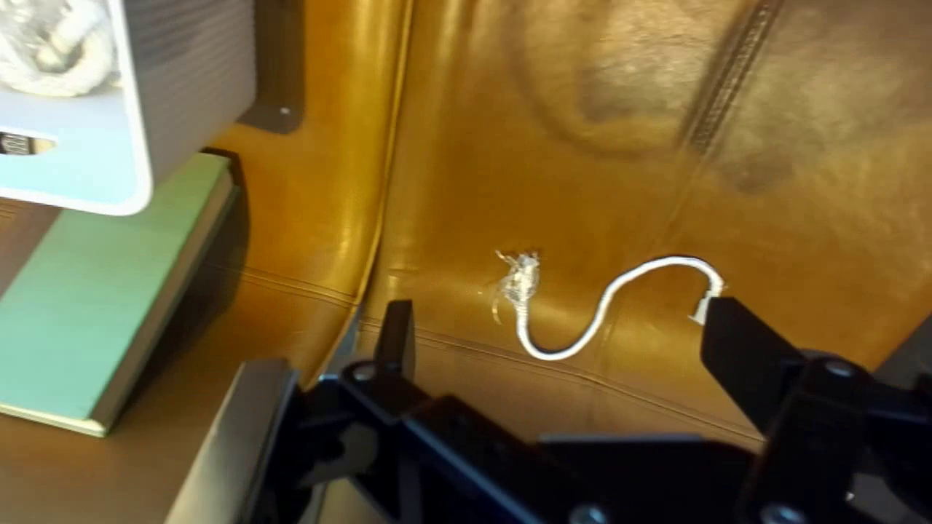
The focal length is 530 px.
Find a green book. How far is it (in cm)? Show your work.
Location: (110, 291)
Opposite edges: (38, 244), (171, 316)
Span in the image = √((171 − 38)² + (316 − 244)²) = 151 px
True span ≈ 10.9 cm
Distance = focal length × true span ÷ span in the image = 530 × 10.9 ÷ 151 = 38.3 cm
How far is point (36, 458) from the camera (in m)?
0.339
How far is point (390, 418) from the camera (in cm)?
9.9
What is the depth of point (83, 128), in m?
0.346
